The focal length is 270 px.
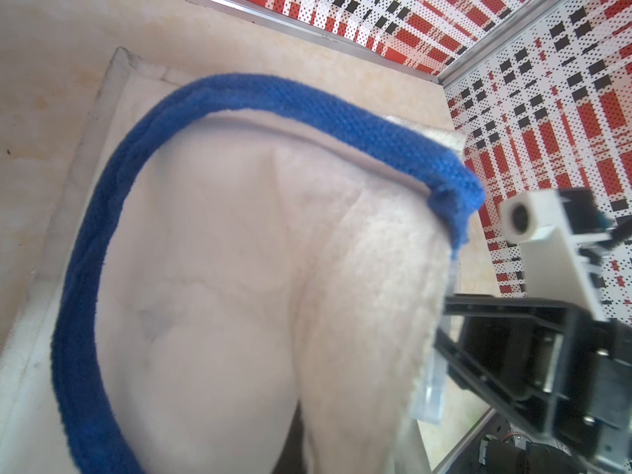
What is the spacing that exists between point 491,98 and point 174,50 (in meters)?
0.733

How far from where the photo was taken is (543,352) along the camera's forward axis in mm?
138

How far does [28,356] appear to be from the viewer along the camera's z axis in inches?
8.91

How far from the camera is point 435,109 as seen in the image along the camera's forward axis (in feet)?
2.224

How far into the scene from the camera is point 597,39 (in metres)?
0.513

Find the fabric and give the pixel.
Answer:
(227, 287)

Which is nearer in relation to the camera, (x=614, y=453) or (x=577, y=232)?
(x=614, y=453)

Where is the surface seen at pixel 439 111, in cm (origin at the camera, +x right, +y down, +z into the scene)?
(32.7, -31.1, 68.8)

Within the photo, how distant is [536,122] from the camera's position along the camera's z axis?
61.1 cm

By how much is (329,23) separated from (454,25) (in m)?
0.297

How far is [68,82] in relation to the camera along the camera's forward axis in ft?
0.919

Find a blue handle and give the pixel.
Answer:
(75,287)

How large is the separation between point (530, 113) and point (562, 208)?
24.63 inches

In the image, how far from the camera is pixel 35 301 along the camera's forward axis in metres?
0.235

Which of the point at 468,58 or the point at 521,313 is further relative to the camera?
the point at 468,58

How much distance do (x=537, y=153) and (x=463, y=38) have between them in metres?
0.314

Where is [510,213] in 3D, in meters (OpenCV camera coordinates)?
(0.149, -0.017, 0.200)

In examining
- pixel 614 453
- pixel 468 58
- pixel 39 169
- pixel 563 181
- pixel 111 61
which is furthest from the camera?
pixel 468 58

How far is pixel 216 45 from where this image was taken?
1.254 feet
